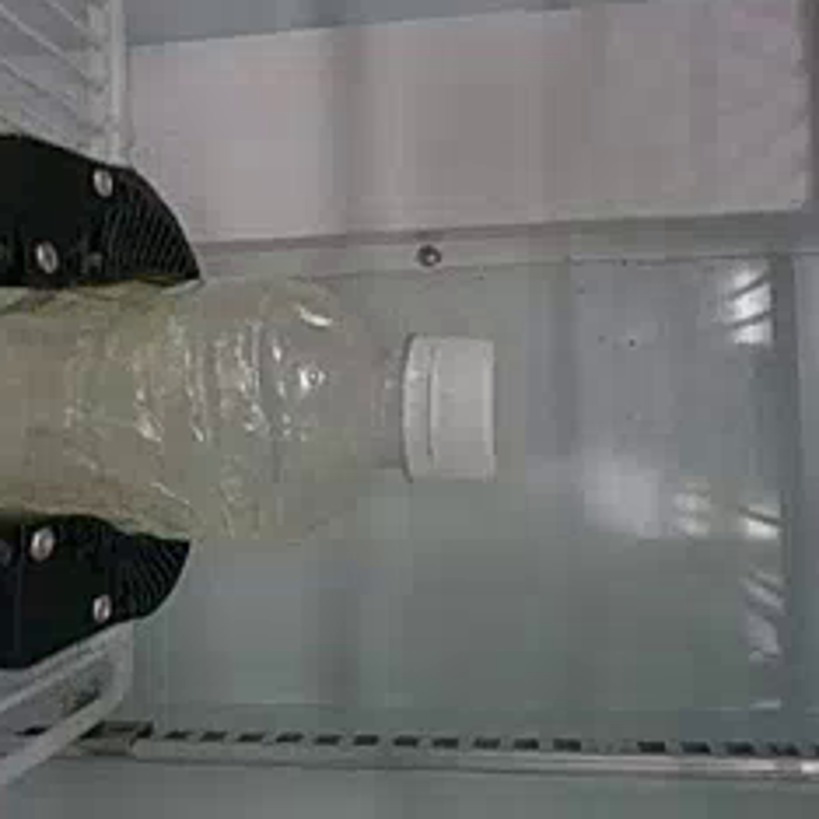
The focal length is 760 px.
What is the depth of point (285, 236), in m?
0.299
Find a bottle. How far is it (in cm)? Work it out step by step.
Position in the image: (194, 411)
Edge pixels: (150, 288), (150, 530)
Span in the image = 530 - 288 = 242 px
Actual span ≈ 4.9 cm
Depth = focal length * actual span / span in the image = 760 * 4.9 / 242 = 15.4 cm
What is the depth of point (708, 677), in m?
0.280
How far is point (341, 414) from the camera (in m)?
0.148
